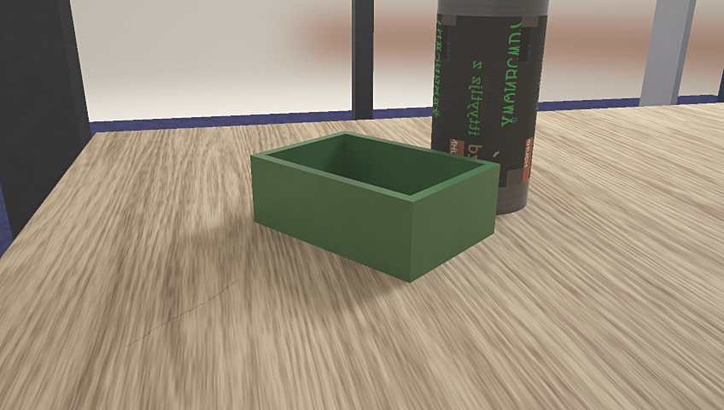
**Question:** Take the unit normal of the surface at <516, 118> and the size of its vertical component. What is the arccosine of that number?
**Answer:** 90°.

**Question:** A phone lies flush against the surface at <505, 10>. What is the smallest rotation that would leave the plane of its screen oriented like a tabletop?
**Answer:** 90°.

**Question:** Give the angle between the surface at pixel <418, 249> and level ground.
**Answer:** 90°.

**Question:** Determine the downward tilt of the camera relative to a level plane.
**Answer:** 21°.

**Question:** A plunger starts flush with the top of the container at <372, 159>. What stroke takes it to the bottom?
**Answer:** 2.9 cm.

